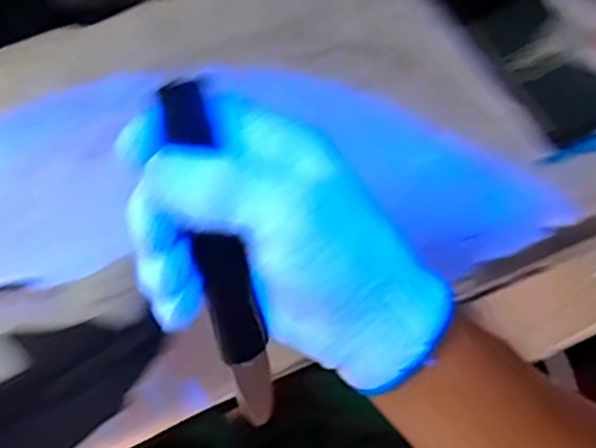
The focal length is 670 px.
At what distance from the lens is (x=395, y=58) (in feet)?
1.679

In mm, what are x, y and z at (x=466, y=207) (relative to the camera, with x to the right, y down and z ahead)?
(118, -12, 474)

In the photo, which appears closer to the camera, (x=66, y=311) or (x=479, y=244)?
(x=66, y=311)

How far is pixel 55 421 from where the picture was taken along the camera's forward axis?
0.957 feet

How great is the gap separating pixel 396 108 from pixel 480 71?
0.228 feet

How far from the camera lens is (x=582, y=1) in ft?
1.549

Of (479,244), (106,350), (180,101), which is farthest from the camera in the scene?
(479,244)

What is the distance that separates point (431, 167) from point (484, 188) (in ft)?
0.130

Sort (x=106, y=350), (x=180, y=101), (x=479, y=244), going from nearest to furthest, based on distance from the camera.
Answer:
(x=180, y=101) → (x=106, y=350) → (x=479, y=244)

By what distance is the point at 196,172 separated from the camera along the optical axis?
277 mm

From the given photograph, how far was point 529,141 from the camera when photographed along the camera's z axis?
479 millimetres

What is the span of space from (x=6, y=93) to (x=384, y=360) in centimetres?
34.9

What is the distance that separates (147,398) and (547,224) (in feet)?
0.950

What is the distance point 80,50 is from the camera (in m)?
0.498

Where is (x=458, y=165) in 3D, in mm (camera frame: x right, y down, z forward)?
(114, -41, 479)

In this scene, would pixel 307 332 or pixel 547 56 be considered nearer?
pixel 307 332

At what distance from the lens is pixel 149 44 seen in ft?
1.606

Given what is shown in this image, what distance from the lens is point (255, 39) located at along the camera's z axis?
1.573ft

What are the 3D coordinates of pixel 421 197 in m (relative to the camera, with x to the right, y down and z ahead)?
(0.087, -0.019, 0.478)

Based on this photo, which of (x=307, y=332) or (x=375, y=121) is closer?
(x=307, y=332)

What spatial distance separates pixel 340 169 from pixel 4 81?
1.035 ft

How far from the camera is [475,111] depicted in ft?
1.610

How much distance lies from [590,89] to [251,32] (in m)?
0.244
